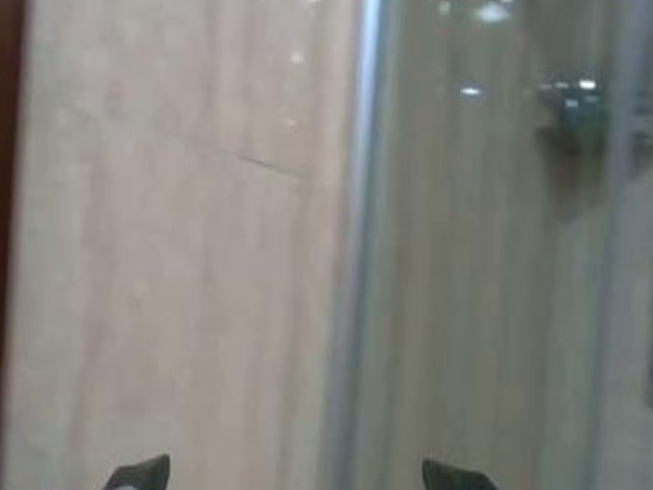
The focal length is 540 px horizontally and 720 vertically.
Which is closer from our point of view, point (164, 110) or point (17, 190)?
point (17, 190)

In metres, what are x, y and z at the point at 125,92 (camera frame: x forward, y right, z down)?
(0.618, -0.238, -0.135)

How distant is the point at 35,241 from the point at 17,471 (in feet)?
0.608

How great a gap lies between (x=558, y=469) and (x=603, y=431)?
61 millimetres

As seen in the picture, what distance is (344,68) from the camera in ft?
2.891

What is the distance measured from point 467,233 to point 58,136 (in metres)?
0.572

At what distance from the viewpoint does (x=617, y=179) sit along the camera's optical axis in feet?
2.090

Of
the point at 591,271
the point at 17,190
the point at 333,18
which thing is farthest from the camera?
the point at 333,18

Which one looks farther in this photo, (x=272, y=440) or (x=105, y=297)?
(x=272, y=440)

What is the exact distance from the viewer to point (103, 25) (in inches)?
23.60

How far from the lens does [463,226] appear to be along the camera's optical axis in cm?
82.3

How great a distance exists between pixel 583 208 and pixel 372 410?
14.33 inches

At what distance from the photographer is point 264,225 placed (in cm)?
76.6

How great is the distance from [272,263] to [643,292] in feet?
1.474

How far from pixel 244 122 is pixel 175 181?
127mm

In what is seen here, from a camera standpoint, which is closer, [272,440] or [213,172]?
[213,172]

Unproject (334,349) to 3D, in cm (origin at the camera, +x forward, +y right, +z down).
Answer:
(86.0, 1.2, 12.7)

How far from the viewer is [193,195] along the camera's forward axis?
68.3cm

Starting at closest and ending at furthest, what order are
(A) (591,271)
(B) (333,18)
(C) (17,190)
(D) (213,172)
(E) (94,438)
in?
1. (C) (17,190)
2. (E) (94,438)
3. (A) (591,271)
4. (D) (213,172)
5. (B) (333,18)

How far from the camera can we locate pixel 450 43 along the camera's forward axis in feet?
2.850

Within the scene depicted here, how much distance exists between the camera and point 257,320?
29.84 inches

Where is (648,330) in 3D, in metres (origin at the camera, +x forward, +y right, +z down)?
(0.588, 0.334, 0.068)

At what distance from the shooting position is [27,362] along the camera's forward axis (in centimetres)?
53.5
